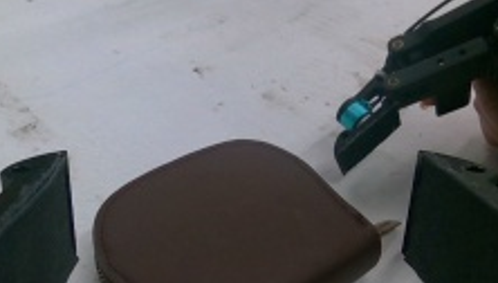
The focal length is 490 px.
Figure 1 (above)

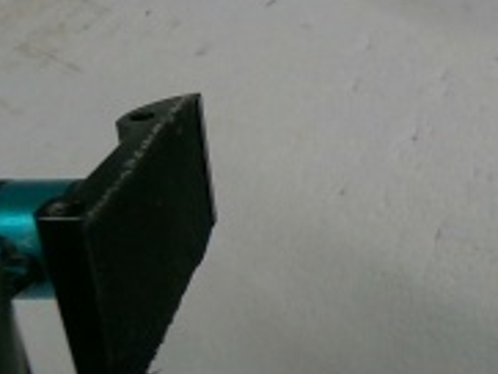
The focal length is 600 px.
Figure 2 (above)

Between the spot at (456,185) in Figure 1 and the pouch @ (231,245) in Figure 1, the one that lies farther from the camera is the pouch @ (231,245) in Figure 1.
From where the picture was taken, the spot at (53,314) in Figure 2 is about 154 millimeters away.
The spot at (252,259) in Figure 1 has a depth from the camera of 185 millimeters.
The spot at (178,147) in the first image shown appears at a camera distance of 269 millimeters.
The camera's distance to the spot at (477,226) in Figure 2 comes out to 147 millimeters.
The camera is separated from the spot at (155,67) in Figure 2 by 205 millimeters.
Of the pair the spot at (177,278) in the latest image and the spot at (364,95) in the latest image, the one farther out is the spot at (364,95) in the latest image.
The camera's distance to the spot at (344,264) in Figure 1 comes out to 196 millimeters.
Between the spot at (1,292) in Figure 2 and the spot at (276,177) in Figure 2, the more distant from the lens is the spot at (276,177) in Figure 2.
